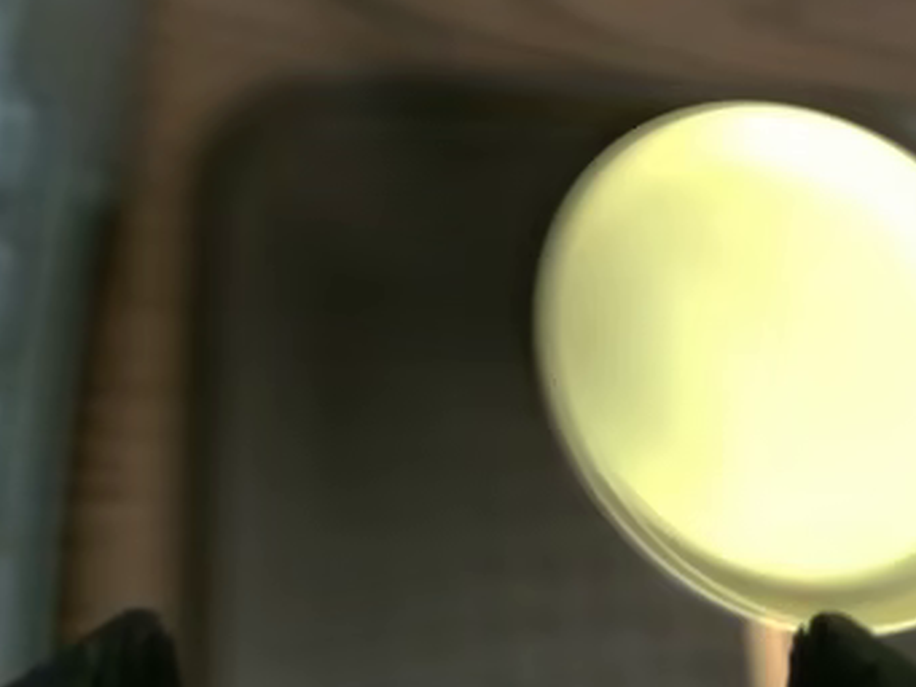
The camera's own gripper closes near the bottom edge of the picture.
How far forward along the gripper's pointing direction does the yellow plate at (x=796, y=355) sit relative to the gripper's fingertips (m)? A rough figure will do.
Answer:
0.21 m.
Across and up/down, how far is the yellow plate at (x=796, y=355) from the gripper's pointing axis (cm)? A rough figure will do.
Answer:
Right: 12 cm, then down: 7 cm.
